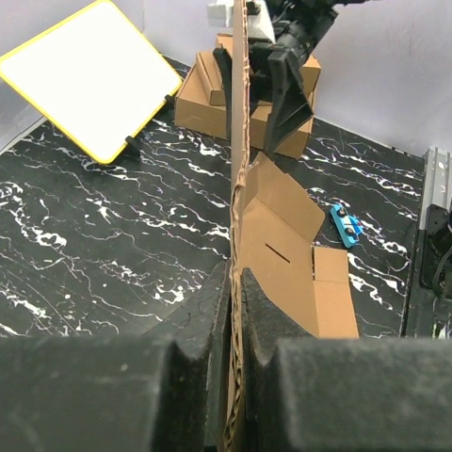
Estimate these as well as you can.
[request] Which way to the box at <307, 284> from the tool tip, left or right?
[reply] right
